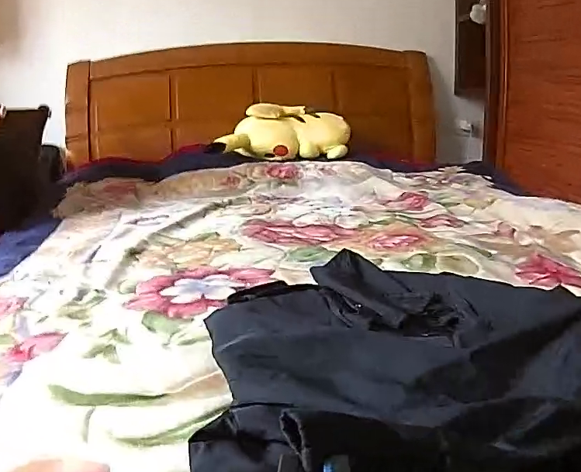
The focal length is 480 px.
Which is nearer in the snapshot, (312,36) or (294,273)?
(294,273)

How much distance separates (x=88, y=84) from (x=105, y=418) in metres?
1.595

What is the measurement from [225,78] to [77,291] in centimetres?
125.6

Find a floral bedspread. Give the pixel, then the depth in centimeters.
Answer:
(79, 329), 50.7 centimeters

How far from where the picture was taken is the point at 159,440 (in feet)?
1.033

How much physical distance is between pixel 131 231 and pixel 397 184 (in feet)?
2.612

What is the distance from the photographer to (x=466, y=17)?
5.685ft

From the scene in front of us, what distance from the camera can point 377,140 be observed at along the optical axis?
1.809m

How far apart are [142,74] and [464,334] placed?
1.577m

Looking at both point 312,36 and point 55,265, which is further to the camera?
point 312,36

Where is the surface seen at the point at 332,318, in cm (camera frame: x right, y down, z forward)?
(4.1, 8.0, 46.6)

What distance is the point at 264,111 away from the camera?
1609mm

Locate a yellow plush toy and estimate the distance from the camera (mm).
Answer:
(288, 132), 1572 mm

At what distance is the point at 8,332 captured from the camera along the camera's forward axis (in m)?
0.513

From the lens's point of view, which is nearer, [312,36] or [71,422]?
[71,422]

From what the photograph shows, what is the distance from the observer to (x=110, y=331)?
1.633 ft

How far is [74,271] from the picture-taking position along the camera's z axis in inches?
28.75

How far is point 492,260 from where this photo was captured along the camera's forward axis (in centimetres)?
72.9

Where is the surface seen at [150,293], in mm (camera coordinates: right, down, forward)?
(-183, 69, 608)
